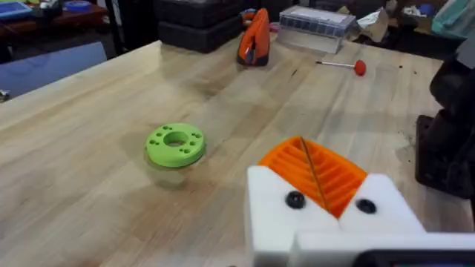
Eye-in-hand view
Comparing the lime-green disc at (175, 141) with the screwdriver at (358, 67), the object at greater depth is the screwdriver.
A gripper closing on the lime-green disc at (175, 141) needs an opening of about 8.8 cm.
